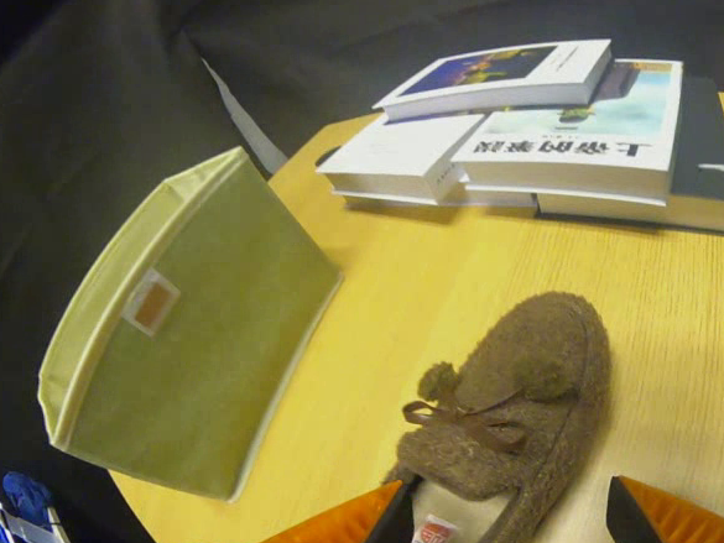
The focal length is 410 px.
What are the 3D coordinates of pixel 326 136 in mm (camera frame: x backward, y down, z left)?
(-819, -321, 95)

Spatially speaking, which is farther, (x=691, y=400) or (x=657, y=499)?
(x=691, y=400)

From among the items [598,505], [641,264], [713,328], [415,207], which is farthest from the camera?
[415,207]

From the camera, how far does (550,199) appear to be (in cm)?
29.5

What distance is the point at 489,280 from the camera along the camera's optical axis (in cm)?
30.3

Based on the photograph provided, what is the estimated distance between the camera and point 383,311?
0.343 m

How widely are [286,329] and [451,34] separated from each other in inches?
22.33

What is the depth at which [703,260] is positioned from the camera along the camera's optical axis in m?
0.210

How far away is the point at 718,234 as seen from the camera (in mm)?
216

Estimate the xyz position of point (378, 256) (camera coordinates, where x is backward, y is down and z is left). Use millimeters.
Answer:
(-402, -17, -15)

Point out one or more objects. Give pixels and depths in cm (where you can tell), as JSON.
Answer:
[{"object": "brown fuzzy shoe", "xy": [510, 411]}, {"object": "green fabric storage box", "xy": [194, 330], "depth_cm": 28.3}, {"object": "wooden table", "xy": [696, 299], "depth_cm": 19.6}]

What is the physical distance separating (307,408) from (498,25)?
2.056 ft

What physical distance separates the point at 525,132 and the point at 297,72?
0.701m

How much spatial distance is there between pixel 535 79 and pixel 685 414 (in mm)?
331

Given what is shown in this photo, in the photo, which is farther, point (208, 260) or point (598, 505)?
point (208, 260)

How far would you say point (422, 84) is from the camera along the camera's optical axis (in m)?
0.427

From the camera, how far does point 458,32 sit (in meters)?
0.543

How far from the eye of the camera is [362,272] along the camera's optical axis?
397mm
